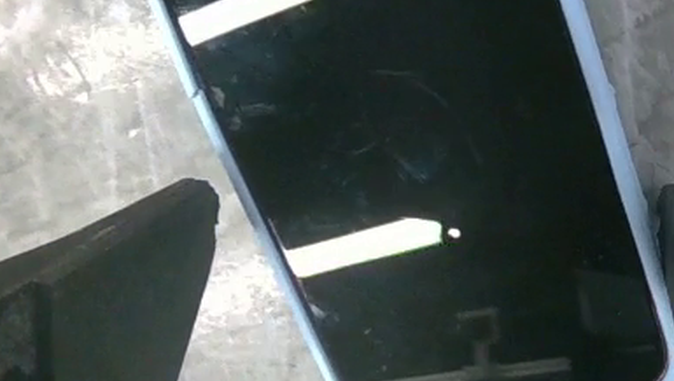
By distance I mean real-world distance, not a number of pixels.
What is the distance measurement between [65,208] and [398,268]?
0.080m

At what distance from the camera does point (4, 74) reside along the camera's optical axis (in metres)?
0.175

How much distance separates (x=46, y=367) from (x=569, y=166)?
0.293ft

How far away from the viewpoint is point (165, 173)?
174 millimetres

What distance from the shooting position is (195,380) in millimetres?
197

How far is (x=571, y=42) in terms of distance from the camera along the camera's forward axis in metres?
0.127

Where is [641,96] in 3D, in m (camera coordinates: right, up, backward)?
(0.058, 0.018, -0.138)

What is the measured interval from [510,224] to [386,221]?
0.080ft

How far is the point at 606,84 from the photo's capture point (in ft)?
0.423

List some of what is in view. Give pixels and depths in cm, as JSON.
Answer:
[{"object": "phone", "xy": [370, 72], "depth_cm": 14.0}]

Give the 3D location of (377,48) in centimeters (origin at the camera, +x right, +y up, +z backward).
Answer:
(0.7, 2.6, -13.8)

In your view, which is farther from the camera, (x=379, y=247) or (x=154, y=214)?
(x=379, y=247)

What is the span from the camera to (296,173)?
15.2cm

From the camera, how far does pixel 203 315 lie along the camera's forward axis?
0.188 m

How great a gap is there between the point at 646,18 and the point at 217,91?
0.082 m

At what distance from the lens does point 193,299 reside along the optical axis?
148mm

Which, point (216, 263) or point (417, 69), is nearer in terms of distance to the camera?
point (417, 69)

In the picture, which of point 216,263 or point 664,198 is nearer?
point 664,198
